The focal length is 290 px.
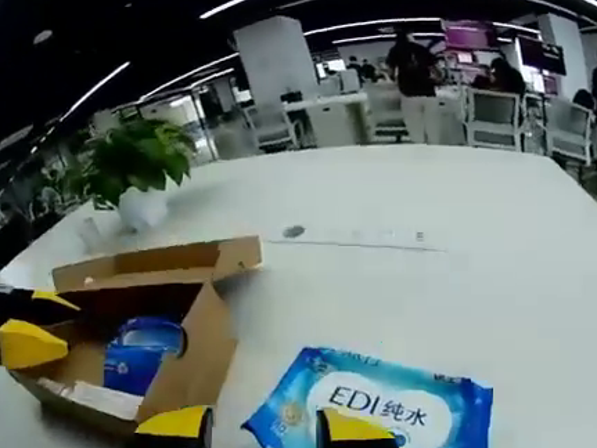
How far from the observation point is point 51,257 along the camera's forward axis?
76.1 centimetres

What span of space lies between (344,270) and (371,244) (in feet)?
0.240

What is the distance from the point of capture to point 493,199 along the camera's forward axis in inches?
19.36

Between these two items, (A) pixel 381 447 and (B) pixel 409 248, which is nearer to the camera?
(A) pixel 381 447

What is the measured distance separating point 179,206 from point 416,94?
2.403 metres

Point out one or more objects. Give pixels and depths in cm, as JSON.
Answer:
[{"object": "white worktop", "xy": [499, 250], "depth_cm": 35.8}]

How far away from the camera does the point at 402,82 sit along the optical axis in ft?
7.779

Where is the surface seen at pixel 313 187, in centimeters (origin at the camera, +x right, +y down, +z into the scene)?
(3.7, -8.8, 69.5)

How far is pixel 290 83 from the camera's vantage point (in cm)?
509.5

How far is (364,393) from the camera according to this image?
0.621ft

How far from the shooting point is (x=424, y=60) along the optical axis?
2.165m

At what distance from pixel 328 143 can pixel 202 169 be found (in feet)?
7.139

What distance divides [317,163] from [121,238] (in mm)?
611

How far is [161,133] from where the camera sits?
0.657 meters

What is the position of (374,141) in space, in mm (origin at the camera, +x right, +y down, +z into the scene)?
(825, -901, 3008)

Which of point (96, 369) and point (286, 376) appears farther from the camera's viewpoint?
point (96, 369)

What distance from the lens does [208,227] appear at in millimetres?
618

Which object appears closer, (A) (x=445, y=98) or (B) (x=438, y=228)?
(B) (x=438, y=228)
